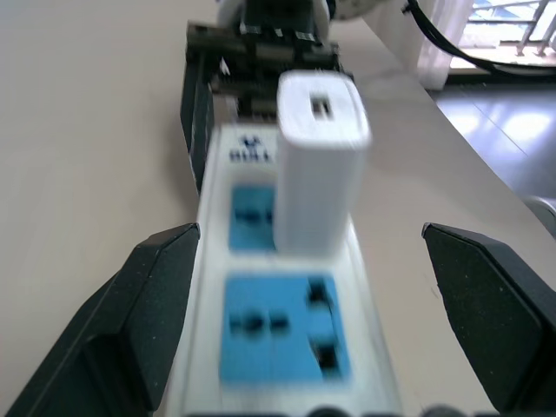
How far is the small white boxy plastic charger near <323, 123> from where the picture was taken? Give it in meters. 0.087 meters
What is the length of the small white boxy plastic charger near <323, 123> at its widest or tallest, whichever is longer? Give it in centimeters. 5.7 centimeters
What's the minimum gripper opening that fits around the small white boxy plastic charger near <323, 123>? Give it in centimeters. 2.2 centimeters
